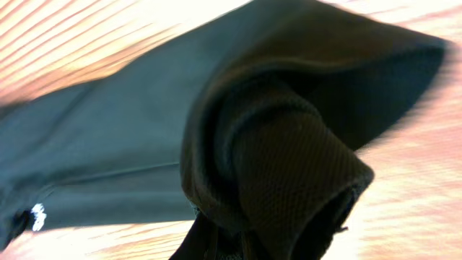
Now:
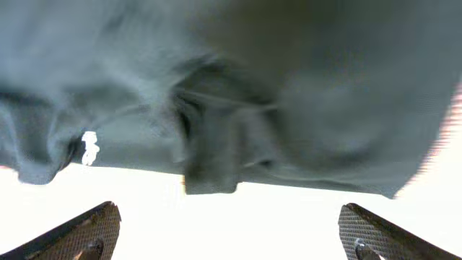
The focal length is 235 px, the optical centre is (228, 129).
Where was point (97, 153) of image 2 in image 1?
[44, 219]
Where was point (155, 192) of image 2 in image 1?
[97, 241]
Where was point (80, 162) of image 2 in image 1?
[33, 229]
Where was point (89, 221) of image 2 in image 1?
on the gripper
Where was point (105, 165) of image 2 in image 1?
[51, 227]
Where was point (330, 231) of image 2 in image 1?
hidden
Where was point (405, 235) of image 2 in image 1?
on the gripper
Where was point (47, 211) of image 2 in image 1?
out of view
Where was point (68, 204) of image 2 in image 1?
out of view
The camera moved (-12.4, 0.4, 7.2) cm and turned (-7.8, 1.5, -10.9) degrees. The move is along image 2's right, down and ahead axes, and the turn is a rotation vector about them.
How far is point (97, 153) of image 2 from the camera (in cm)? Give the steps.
In image 1: (44, 219)
Lens distortion: small
With the camera's turn undone = (44, 219) rotated by (7.8, -1.5, 10.9) degrees = (29, 150)
Shift in x = 29 - 97 = -68 px
Pixels from centre = 29 - 228 = -199 px
Depth = (focal length * move right - pixels from centre * move ahead) / shift = (235 * (-12.4) - (-199) * 7.2) / (-68) = (-2914 - (-1432.8)) / (-68) = -1481.2 / (-68) = 21.8 cm
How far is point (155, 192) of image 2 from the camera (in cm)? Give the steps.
In image 1: (97, 241)
Lens distortion: small
With the camera's turn undone = (97, 241) rotated by (7.8, -1.5, 10.9) degrees = (80, 180)
Shift in x = 80 - 155 = -75 px
Pixels from centre = 80 - 228 = -148 px
Depth = (focal length * move right - pixels from centre * move ahead) / shift = (235 * (-12.4) - (-148) * 7.2) / (-75) = (-2914 - (-1065.6)) / (-75) = -1848.4 / (-75) = 24.6 cm
